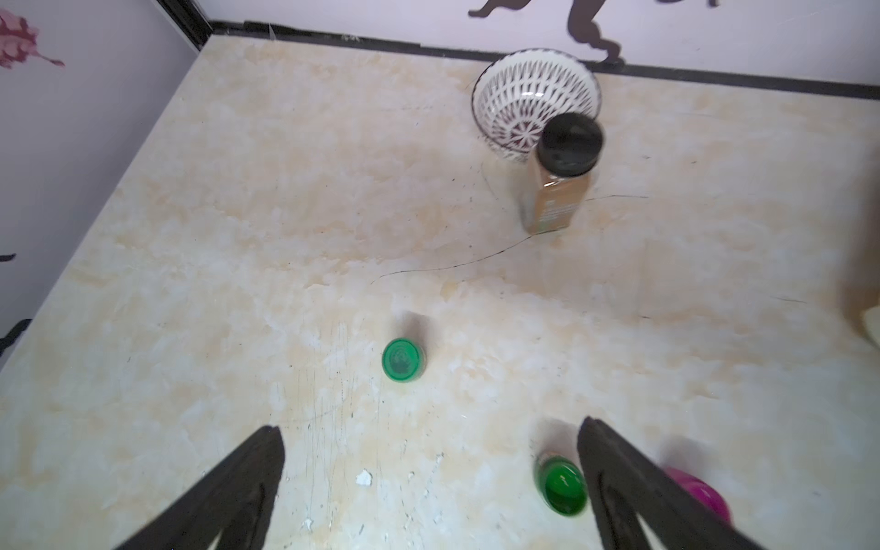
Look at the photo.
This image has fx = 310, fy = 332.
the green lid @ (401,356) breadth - 3.3 centimeters.
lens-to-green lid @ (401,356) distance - 25.5 centimeters.
